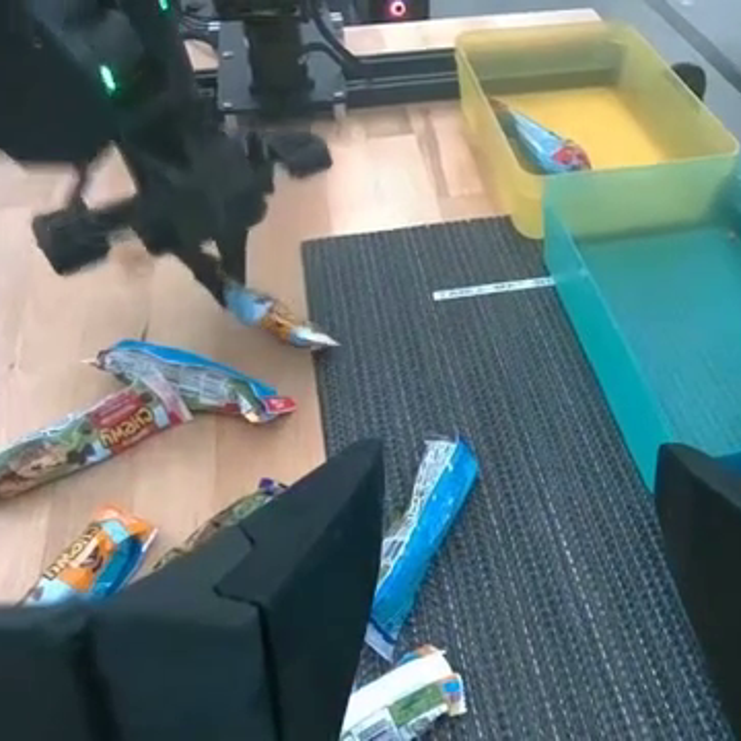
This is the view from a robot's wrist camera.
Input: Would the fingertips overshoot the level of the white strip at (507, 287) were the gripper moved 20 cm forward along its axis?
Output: no
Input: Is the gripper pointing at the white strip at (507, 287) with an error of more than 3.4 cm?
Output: yes
